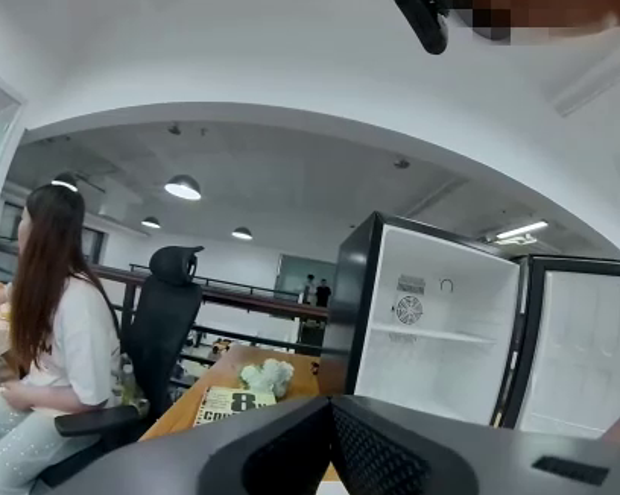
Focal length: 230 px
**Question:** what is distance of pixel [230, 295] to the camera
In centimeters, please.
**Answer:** 119.6 centimeters.

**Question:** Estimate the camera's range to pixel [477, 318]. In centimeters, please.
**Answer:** 50.9 centimeters.

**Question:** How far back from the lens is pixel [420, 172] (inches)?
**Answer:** 117.2 inches.

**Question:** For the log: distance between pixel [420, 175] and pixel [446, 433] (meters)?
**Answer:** 3.523 meters.

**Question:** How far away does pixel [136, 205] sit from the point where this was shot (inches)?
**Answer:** 193.9 inches.

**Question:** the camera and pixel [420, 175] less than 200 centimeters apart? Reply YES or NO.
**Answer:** NO.

